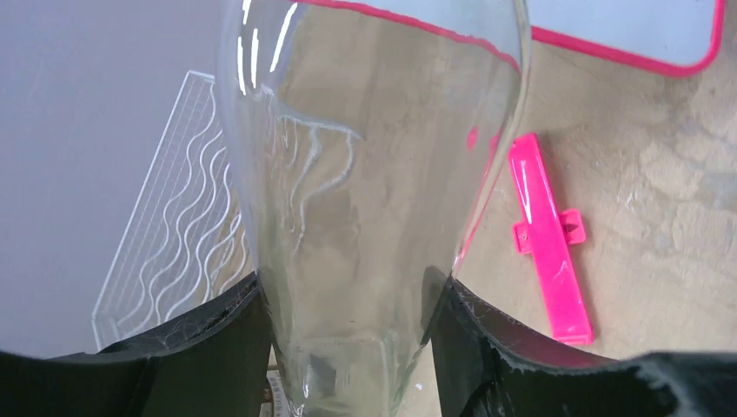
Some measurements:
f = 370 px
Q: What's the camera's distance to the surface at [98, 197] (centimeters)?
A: 52.9 cm
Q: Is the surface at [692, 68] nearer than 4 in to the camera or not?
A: nope
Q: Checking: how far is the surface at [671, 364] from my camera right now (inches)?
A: 1.3 in
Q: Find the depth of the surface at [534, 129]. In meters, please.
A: 0.314 m
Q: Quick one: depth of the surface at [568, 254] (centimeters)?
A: 26.0 cm
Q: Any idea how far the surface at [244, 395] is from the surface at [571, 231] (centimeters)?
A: 24.8 cm
